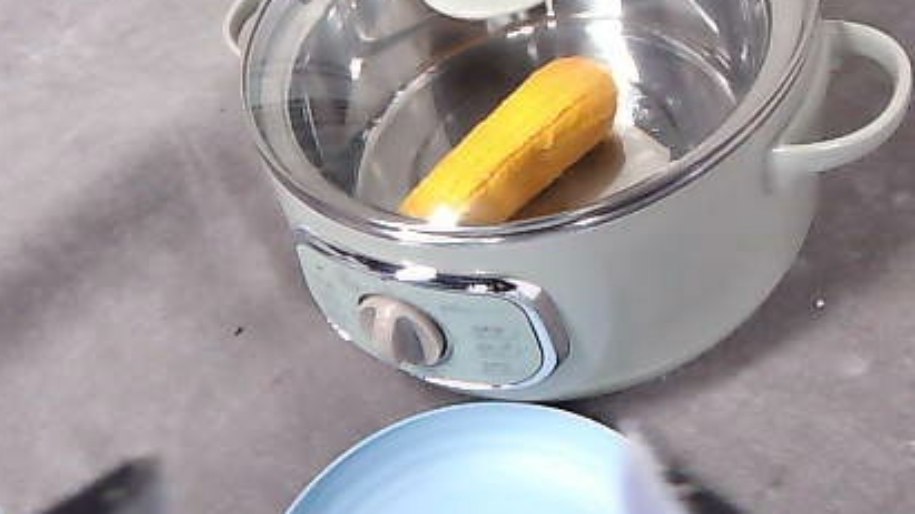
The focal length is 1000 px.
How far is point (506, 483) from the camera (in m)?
0.44
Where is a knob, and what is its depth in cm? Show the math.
Pixel: (404, 332)
Edge pixels: (359, 312), (443, 354)
Size in pixels = sqrt((443 - 359)^2 + (354 - 312)^2) = 94 px
Physical size ≈ 3.8 cm
Depth = focal length * physical size / size in pixels = 1000 * 3.8 / 94 = 40.4 cm
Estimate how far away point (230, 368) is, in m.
0.53
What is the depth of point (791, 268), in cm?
47.4
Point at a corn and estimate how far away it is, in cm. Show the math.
Pixel: (555, 119)
Edge pixels: (485, 120), (544, 186)
Size in pixels = sqrt((544 - 485)^2 + (186 - 120)^2) = 89 px
Physical size ≈ 4.1 cm
Depth = focal length * physical size / size in pixels = 1000 * 4.1 / 89 = 46.1 cm
